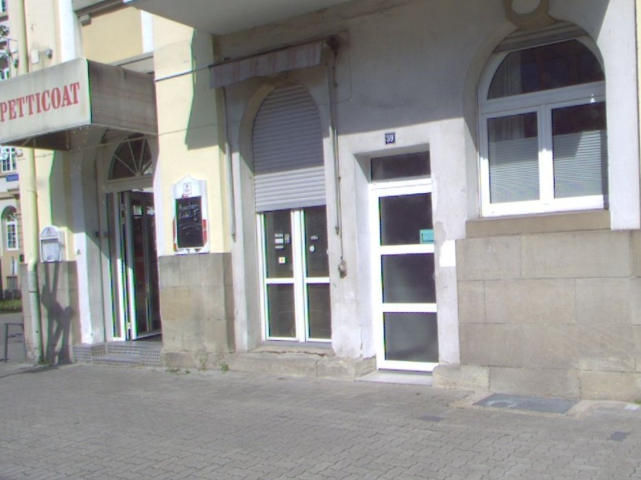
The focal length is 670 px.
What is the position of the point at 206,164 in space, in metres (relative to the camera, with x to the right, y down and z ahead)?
(-1.42, -0.92, 9.13)

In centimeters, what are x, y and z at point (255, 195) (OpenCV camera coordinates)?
(-79, -55, 899)

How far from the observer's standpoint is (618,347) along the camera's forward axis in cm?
558

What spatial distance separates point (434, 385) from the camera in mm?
6836

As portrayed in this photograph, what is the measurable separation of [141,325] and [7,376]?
1.93 metres

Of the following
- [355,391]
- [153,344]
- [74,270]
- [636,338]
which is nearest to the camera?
[636,338]

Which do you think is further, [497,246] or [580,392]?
[497,246]

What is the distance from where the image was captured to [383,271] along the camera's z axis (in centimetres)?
785

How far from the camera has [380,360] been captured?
783 cm

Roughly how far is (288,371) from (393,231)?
6.76 ft

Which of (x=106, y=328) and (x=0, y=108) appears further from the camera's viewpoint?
(x=106, y=328)

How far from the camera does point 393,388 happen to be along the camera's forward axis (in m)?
6.95

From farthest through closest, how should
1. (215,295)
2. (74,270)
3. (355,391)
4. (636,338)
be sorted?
1. (74,270)
2. (215,295)
3. (355,391)
4. (636,338)

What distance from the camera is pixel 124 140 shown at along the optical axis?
10946 millimetres

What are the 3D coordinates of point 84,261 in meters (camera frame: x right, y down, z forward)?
(-3.48, 0.33, 10.98)

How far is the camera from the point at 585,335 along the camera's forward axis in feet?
19.0

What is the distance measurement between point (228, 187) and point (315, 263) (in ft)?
4.99

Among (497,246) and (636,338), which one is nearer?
(636,338)

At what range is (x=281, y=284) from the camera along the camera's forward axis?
8.83 m

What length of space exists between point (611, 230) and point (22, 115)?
7852mm

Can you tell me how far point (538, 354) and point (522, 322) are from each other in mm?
336

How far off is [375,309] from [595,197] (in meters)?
2.89

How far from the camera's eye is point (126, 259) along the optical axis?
11.6 m
